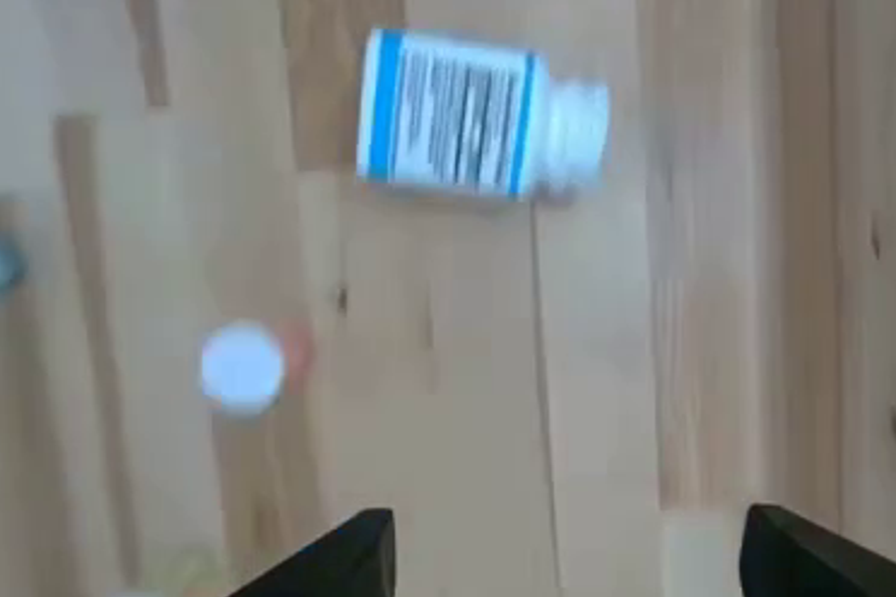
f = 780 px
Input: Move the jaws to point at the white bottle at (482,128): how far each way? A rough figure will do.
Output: 2 centimeters to the left; 5 centimeters up.
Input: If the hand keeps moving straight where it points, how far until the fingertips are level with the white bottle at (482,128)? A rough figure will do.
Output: 18 centimeters.
